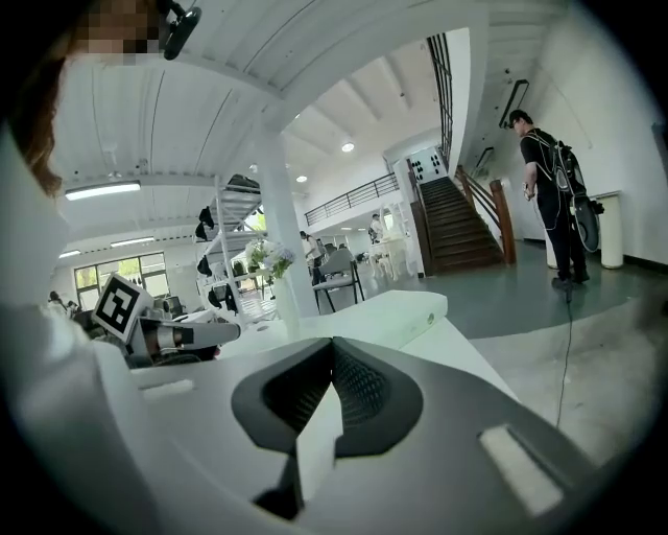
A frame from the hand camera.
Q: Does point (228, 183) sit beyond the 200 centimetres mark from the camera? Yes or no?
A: no
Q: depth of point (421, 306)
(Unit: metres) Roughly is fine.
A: 0.39 metres
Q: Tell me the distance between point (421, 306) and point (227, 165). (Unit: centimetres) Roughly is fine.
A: 311 centimetres
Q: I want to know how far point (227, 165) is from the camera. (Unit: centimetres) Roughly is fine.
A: 205 centimetres
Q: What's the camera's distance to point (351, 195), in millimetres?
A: 6982 millimetres
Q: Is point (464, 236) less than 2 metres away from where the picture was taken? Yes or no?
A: no
